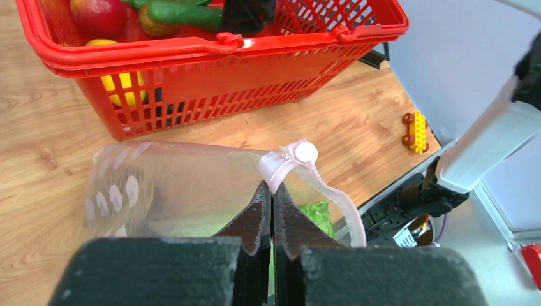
Which object, the spot at column 411, row 37 or the spot at column 368, row 171, has more distance to the camera?
[a] the spot at column 368, row 171 [b] the spot at column 411, row 37
[b]
If you measured straight from the spot at column 368, row 171 to the spot at column 411, row 37 with a ruler, what would you get?
[a] 11.5 inches [b] 16.6 inches
[b]
From the camera's point of view, which is nearer: the spot at column 244, row 18 or the spot at column 452, row 280?
[a] the spot at column 452, row 280 [b] the spot at column 244, row 18
[a]
